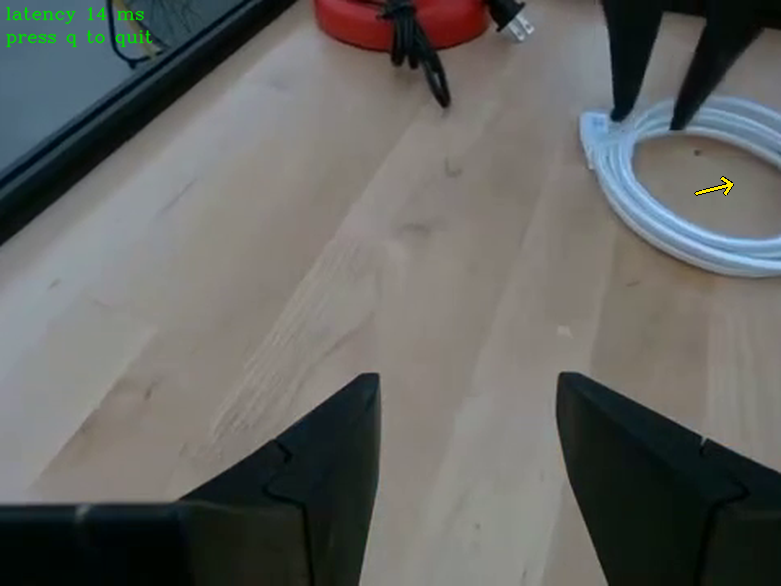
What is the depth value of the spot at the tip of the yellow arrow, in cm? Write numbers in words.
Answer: thirty-one centimetres
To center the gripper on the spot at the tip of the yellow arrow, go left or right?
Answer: right
